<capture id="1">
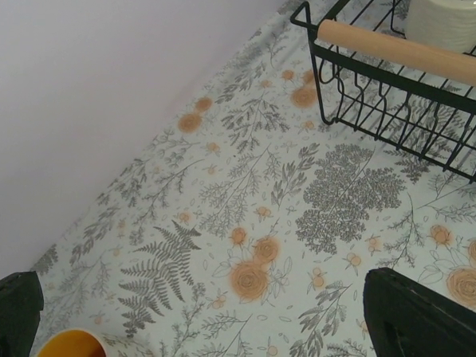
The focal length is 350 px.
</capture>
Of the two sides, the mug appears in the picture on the left.
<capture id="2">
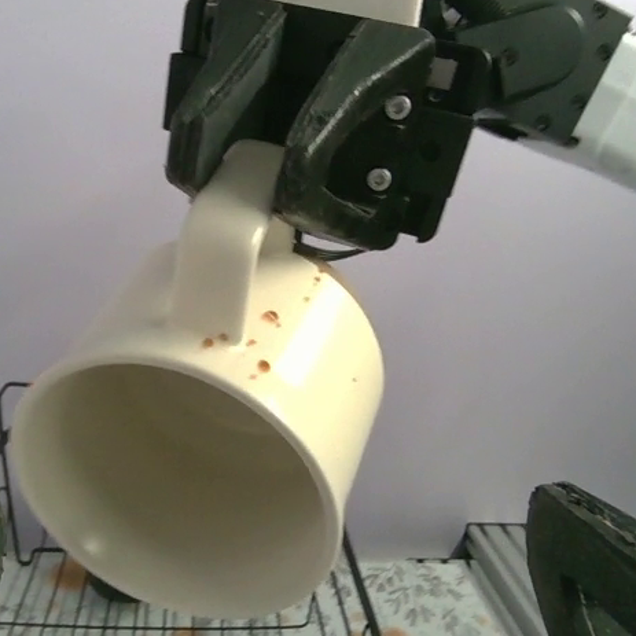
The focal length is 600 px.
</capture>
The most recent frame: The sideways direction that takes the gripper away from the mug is right.
